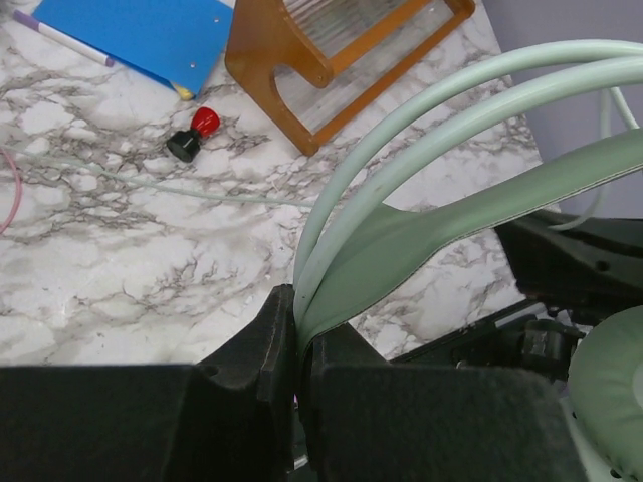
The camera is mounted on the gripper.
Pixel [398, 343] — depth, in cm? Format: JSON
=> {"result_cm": 61.4}
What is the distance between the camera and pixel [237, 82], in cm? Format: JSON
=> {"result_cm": 59.8}
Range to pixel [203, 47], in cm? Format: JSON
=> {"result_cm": 56.9}
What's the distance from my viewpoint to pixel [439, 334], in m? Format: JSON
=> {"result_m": 0.643}
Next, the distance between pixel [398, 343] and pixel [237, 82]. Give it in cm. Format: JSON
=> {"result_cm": 47.3}
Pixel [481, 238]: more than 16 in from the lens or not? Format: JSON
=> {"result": true}
